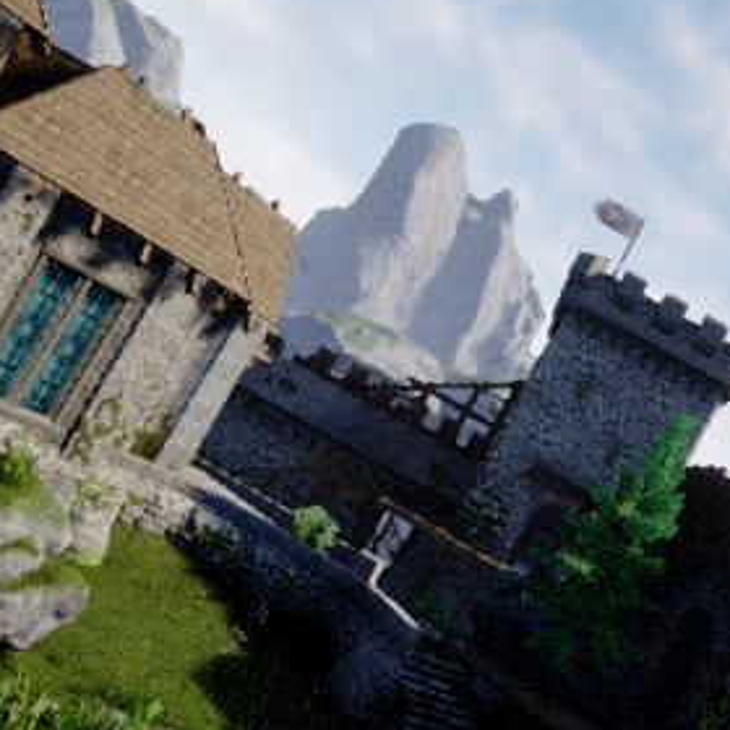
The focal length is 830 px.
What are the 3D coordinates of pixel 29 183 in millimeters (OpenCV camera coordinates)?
(-7016, -3783, 20317)

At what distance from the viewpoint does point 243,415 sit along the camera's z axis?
48.4 meters

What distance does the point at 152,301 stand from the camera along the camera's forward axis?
22212 mm

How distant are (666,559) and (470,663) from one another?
7.88m

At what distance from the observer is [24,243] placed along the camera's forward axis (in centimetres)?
2054

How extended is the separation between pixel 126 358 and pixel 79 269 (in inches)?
92.7

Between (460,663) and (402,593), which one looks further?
(402,593)

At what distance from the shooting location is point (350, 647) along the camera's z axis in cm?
2179

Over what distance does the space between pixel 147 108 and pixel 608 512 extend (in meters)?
16.8

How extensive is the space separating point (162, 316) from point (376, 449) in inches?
1029

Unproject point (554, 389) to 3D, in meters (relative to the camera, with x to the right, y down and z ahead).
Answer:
(10.49, 1.46, 44.68)

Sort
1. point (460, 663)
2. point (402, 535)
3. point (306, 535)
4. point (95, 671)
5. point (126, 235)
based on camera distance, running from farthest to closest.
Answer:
point (402, 535), point (306, 535), point (460, 663), point (126, 235), point (95, 671)

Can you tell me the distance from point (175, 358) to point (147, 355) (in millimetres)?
815

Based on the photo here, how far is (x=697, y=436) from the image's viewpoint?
43.2 metres

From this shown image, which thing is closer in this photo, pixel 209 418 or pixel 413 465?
pixel 209 418

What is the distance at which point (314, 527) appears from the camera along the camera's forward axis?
26.3 metres

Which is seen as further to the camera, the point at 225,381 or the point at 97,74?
the point at 225,381

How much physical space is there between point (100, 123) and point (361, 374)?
28476 mm

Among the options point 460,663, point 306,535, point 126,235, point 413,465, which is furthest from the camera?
point 413,465

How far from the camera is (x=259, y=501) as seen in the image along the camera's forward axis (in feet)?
114

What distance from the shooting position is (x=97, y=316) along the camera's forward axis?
22004mm

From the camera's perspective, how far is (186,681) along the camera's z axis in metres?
17.7

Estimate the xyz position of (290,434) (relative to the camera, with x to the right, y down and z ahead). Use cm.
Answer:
(-381, 410, 4814)
